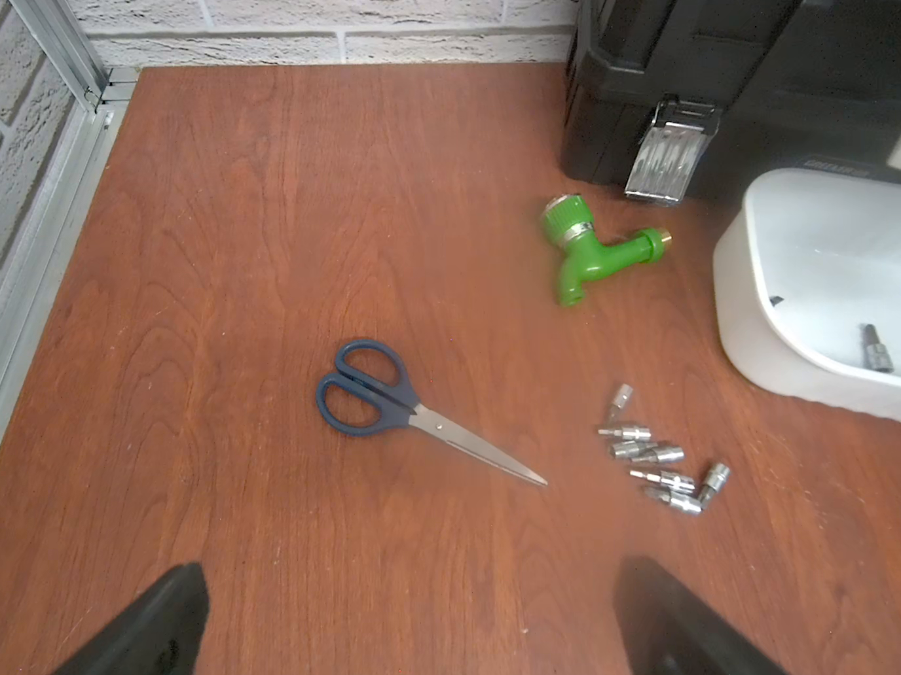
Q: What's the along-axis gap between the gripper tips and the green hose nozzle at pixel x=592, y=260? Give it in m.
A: ~0.27 m.
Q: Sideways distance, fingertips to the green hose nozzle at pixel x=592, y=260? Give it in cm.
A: Right 14 cm.
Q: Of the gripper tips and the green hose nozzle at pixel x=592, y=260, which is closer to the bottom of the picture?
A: The gripper tips.
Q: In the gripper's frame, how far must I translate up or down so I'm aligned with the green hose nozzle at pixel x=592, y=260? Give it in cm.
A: Down 3 cm.
